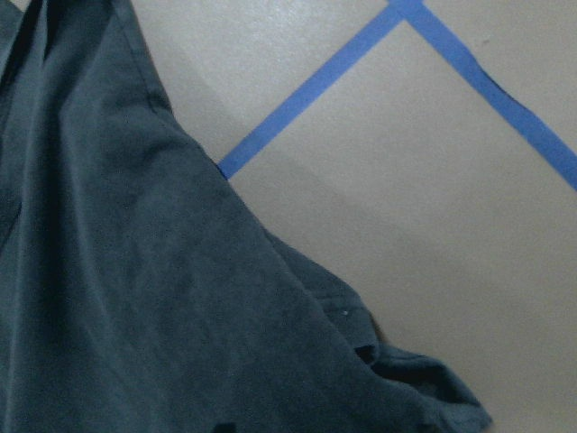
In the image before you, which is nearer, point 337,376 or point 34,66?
point 337,376

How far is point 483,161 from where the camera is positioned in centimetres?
17.8

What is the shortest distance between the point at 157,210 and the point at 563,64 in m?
0.186

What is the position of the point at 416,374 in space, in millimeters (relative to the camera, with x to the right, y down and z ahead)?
(53, 67, 175)

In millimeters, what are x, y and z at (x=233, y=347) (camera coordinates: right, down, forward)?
(-24, 57, 179)

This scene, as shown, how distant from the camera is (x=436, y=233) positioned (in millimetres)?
181

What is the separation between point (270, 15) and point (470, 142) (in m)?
0.111

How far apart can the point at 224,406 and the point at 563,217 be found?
0.528 feet

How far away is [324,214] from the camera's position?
0.192m

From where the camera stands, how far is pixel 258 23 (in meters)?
0.204

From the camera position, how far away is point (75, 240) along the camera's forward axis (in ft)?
0.673

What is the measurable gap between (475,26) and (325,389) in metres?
0.167

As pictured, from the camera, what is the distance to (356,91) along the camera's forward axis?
19.1cm

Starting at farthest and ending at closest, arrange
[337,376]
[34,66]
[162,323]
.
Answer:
[34,66], [162,323], [337,376]

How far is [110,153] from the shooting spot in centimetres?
19.3

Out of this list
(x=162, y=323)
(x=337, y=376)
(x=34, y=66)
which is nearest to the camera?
(x=337, y=376)

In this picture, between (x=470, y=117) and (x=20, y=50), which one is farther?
(x=20, y=50)

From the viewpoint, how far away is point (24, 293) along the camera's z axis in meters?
0.205

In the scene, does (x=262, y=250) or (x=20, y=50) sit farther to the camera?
(x=20, y=50)

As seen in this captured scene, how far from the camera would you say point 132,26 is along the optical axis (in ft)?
0.714

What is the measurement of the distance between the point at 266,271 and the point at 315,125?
0.071 m

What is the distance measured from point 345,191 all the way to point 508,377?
103 mm

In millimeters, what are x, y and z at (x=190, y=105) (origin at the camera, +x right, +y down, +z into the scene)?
(-50, -55, 211)
